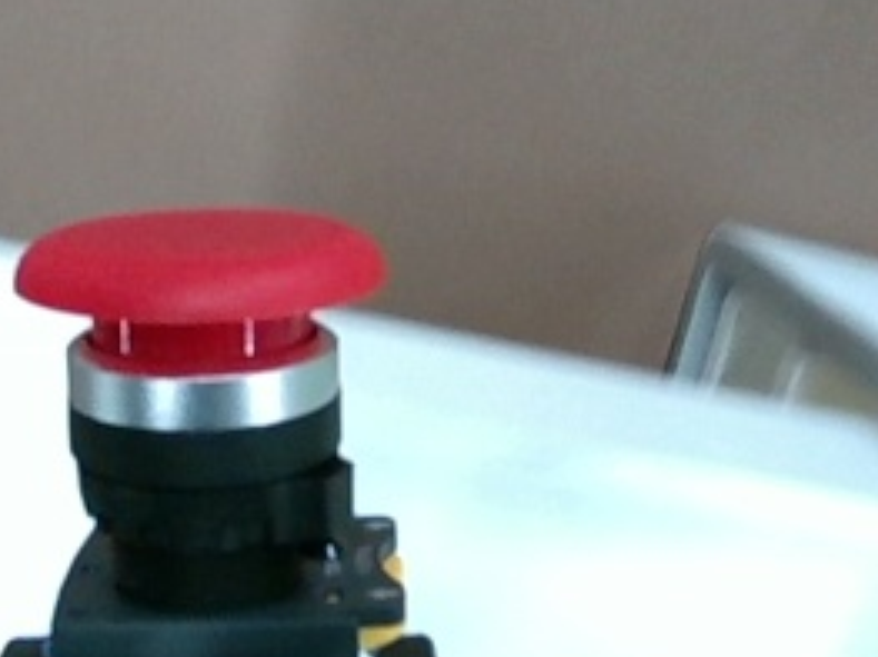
Taking its longest dimension, the red cap near x=195, y=261 measures about 3.9 centimeters.
Between the tray near x=726, y=578 and the red cap near x=195, y=261, the object deeper in the scene is the tray.
The tray near x=726, y=578 lies at a distance from the red cap near x=195, y=261 of about 15.8 centimeters.
